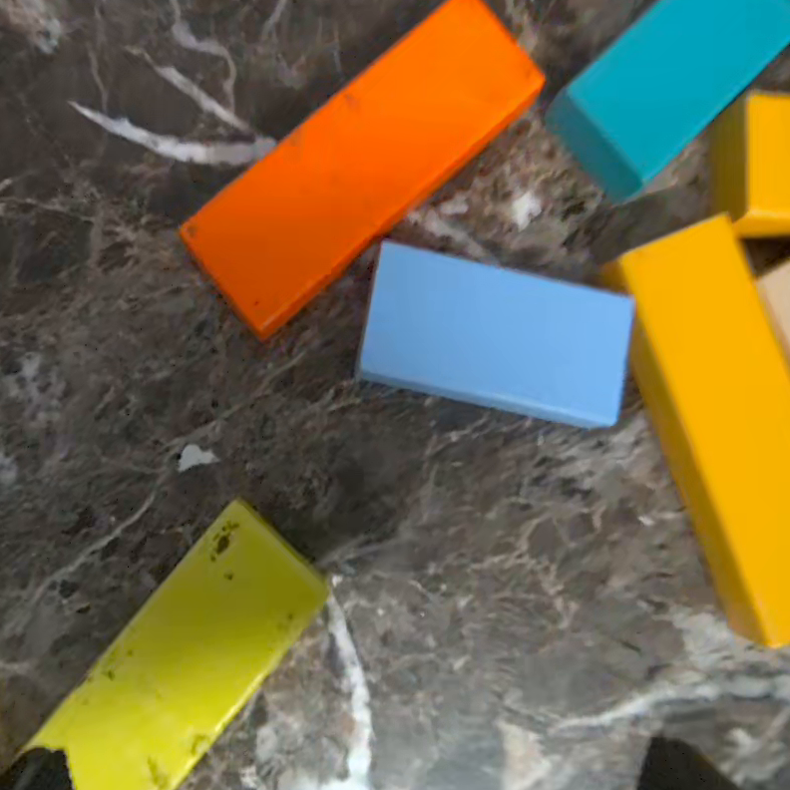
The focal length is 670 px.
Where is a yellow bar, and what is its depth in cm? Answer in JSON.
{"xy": [160, 694], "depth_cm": 14.0}
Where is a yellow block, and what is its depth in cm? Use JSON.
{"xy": [732, 424], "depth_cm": 15.4}
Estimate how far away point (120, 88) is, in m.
0.166
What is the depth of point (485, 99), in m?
0.157
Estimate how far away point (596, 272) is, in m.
0.170
